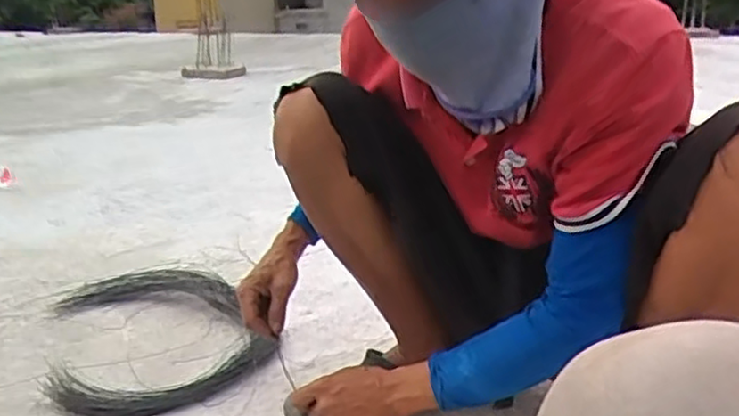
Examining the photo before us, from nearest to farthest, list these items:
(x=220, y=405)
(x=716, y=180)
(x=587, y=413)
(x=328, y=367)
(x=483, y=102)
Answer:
(x=587, y=413) < (x=716, y=180) < (x=483, y=102) < (x=220, y=405) < (x=328, y=367)

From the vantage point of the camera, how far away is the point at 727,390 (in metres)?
0.21

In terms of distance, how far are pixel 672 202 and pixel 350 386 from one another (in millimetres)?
439

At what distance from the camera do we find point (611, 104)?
0.63 meters

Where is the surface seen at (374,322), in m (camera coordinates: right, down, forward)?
(0.009, 0.202, 1.261)

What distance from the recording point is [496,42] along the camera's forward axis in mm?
603

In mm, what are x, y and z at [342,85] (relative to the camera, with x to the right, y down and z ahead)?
(-30, -137, 801)

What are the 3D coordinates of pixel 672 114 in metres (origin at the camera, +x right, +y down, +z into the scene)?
(0.262, -0.081, 0.627)

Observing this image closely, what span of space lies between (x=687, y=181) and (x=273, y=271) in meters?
0.56

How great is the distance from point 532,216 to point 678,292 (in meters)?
0.16

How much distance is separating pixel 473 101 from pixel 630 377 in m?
0.47

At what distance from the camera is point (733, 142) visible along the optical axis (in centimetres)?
55.1

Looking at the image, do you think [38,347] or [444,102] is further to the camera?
[38,347]

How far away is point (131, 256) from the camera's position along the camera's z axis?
1633 millimetres

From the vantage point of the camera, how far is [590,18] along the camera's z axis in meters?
0.64

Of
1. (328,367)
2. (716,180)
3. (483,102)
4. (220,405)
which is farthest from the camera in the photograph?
(328,367)

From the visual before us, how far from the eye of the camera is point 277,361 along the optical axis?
1109mm

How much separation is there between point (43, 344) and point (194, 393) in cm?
36.6

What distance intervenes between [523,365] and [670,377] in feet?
1.78

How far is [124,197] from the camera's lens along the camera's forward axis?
2.21 meters

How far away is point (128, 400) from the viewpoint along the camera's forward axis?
3.386 ft

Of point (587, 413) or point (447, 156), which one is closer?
point (587, 413)

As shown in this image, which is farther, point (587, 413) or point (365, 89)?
point (365, 89)
